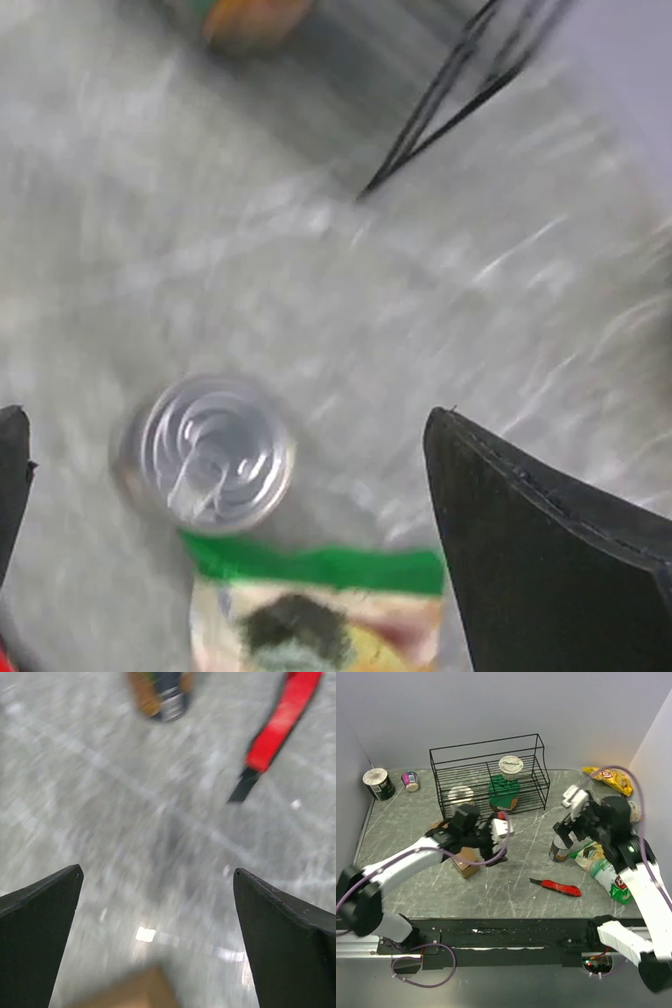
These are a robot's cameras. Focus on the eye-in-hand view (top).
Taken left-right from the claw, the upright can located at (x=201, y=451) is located 2 cm to the left.
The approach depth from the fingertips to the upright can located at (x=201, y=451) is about 8 cm.
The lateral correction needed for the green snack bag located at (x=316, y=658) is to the right.
